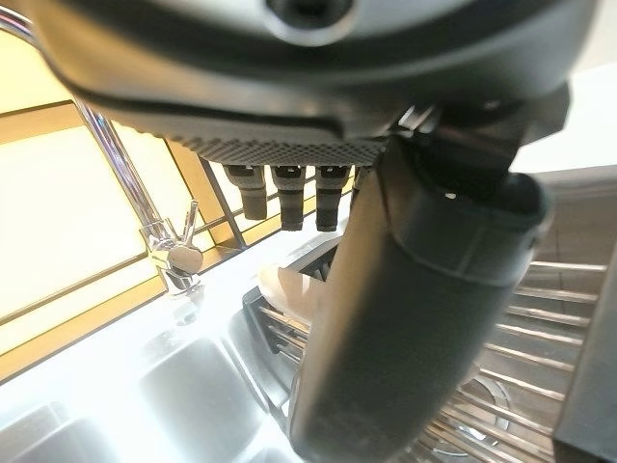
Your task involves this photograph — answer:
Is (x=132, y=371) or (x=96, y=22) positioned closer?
(x=96, y=22)

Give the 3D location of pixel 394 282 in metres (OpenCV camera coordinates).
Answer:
(0.015, 0.008, 0.061)

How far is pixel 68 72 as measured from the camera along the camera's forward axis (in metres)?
0.05

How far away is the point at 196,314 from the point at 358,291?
34.7cm

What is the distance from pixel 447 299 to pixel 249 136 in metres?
0.06

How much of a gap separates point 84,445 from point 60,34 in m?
0.40

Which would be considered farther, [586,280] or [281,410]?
[281,410]

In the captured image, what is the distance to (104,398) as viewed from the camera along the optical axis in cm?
30.5

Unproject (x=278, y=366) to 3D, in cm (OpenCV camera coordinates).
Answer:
(-6.3, 17.2, 41.7)

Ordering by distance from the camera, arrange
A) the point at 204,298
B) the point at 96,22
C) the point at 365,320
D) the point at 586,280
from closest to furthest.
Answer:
the point at 96,22, the point at 365,320, the point at 586,280, the point at 204,298

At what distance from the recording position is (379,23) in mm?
42

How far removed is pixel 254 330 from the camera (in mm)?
400

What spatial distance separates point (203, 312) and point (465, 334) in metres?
0.36

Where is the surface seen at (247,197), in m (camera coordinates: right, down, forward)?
(-0.039, -0.024, 0.152)

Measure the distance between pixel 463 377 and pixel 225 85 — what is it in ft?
0.27

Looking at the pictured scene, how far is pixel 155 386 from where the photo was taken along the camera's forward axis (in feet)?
1.10

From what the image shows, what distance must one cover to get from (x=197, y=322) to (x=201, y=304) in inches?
0.88

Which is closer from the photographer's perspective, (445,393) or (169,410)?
(445,393)

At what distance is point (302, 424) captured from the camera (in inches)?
3.45

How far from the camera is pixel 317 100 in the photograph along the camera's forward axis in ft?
0.17

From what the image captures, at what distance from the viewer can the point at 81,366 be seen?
30.7cm

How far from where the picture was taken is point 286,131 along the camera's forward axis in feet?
0.21

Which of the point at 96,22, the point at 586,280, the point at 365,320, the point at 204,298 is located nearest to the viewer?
the point at 96,22
